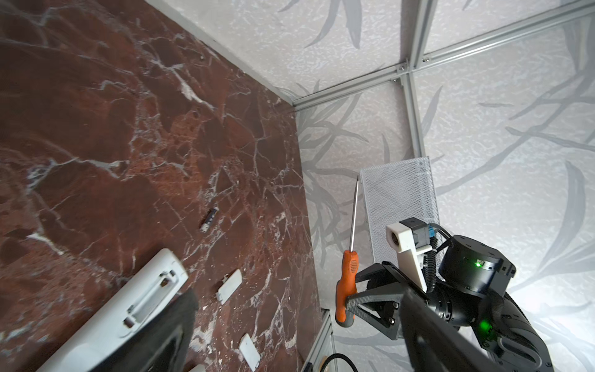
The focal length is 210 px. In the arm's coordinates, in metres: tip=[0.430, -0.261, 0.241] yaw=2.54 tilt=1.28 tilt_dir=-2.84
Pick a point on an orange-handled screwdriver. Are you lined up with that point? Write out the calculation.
Orange-handled screwdriver: at (345, 284)
Going straight down, the gripper lands at: (61, 292)
Gap right in the picture ≈ 0.214 m
Gap up in the picture ≈ 0.000 m
Picture right, in the arm's axes = (cos(yaw), sin(yaw)) = (cos(2.54), sin(2.54)) = (-0.824, 0.566)
Picture up, in the arm's axes = (-sin(yaw), cos(yaw)) = (-0.566, -0.824)
Move = gap right × picture right + gap up × picture up = 0.214 × (-0.824, 0.566) + 0.000 × (-0.566, -0.824) = (-0.176, 0.121) m
New position = tip + move = (0.430, -0.261) + (-0.176, 0.121) = (0.254, -0.140) m
Length of the move = √((-0.176)² + 0.121²) = 0.214 m
Lined up (within 0.02 m)? 0.214 ≥ 0.02, so no
